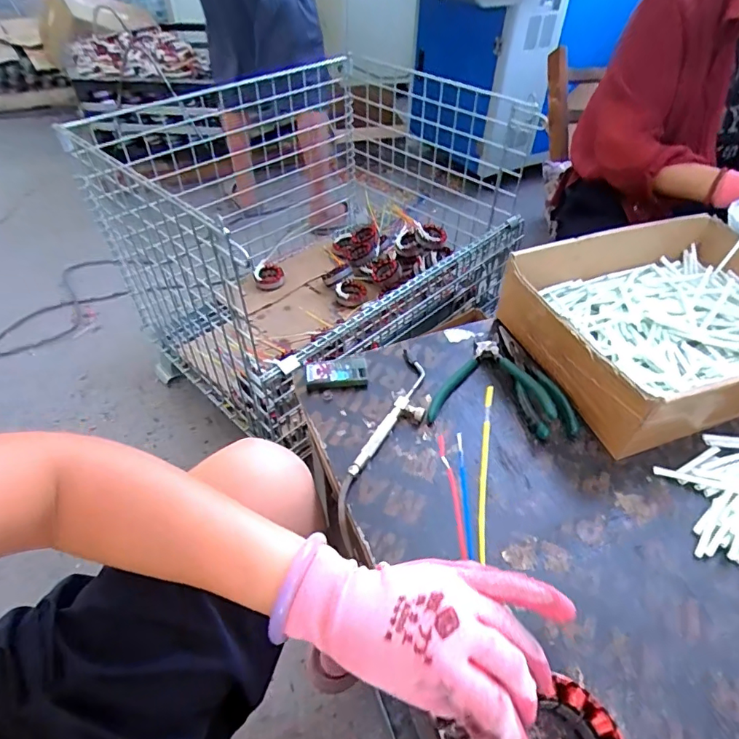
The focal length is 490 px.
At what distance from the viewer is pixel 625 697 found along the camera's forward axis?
34.6 centimetres

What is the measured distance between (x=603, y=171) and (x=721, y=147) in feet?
0.66

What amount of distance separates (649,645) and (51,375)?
63.89 inches

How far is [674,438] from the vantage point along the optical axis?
49.8cm

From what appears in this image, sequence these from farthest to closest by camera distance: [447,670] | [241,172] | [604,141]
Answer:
[241,172] > [604,141] > [447,670]

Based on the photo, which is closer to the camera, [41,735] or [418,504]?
[41,735]

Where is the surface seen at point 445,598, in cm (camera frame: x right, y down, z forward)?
(4.4, 13.0, 27.9)

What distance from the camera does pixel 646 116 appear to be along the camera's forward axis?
2.892ft

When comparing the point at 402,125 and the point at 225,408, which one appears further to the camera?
the point at 402,125

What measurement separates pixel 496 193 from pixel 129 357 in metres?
1.12

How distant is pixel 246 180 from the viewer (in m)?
1.43

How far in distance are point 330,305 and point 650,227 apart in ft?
2.91

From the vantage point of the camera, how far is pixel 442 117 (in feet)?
4.08

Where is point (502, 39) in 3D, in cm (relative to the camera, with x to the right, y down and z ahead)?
(44.5, -110.0, 162.5)

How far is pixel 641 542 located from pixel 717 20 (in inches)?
33.80

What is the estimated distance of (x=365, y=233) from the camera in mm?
1481

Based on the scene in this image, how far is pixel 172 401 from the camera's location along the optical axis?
1349 mm

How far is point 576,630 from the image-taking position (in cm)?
37.3

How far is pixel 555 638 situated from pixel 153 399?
125.6 cm

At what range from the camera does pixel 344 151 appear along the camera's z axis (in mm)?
1529

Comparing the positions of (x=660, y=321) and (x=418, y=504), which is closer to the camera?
(x=418, y=504)

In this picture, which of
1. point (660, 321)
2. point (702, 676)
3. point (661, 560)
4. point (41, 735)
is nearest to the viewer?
point (41, 735)

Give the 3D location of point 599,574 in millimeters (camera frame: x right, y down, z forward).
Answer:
(190, 169, 402)
